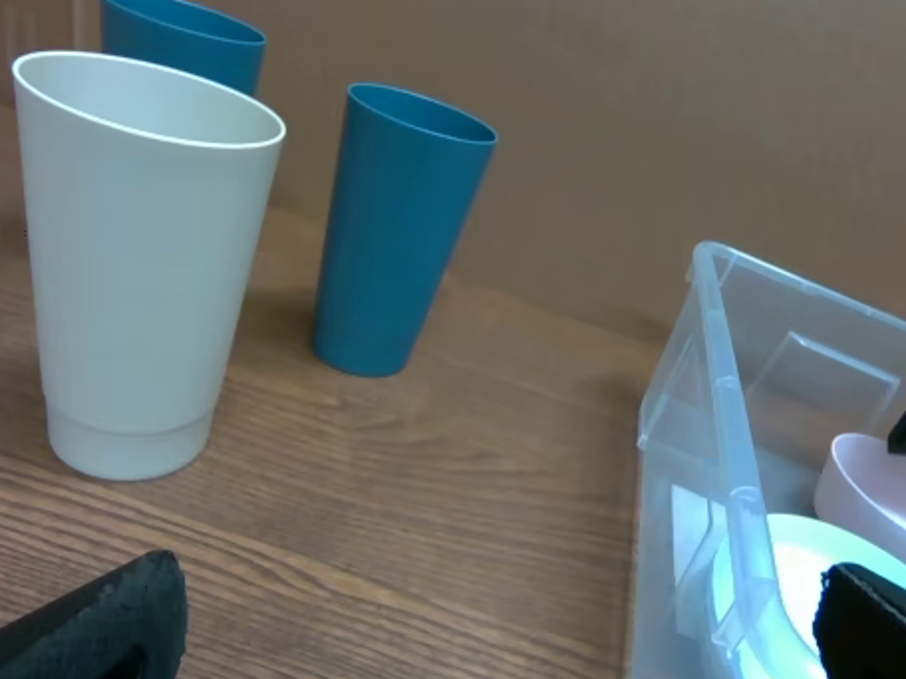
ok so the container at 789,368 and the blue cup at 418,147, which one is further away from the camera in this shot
the container

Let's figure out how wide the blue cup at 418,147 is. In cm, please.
7.5 centimetres

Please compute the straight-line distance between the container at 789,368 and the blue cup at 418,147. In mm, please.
326 millimetres

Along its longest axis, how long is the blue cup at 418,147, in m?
0.180 metres

